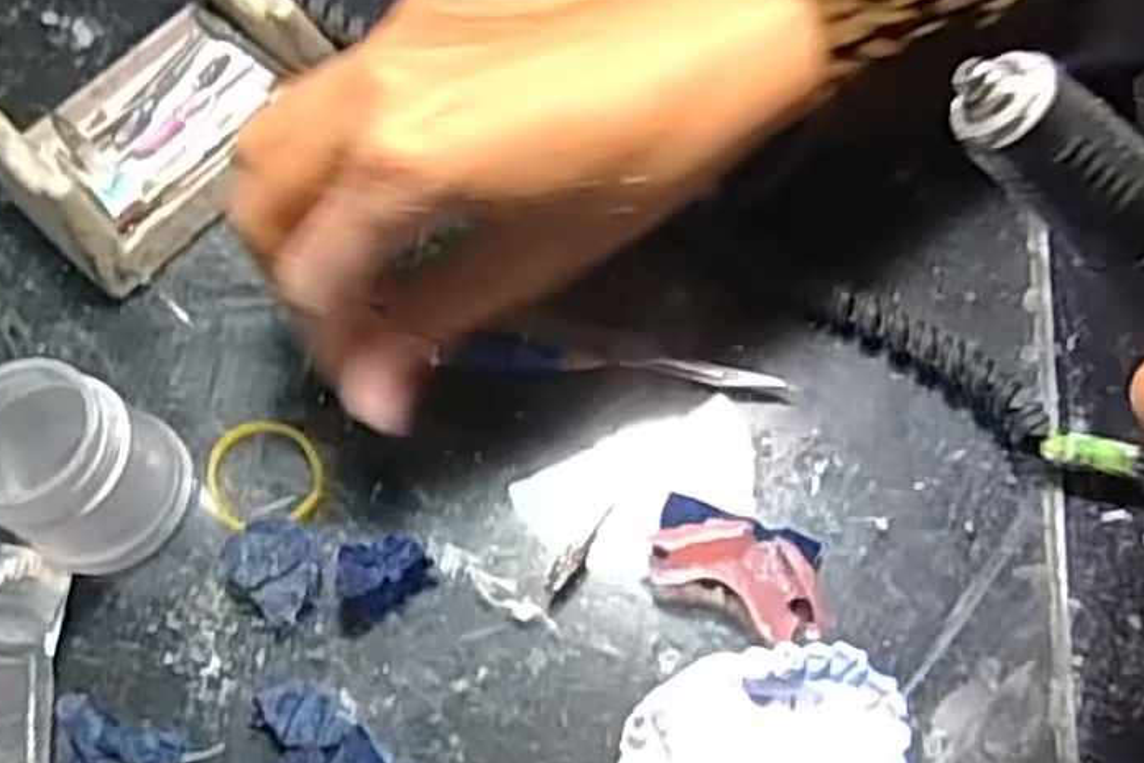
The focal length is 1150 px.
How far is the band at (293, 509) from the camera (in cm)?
31.6
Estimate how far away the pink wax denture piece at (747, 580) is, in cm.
29.1
